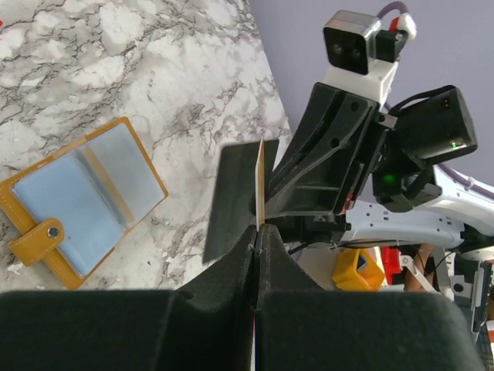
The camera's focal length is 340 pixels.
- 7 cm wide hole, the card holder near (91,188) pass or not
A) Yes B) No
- B
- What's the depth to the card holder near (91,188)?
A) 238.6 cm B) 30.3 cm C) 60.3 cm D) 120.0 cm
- B
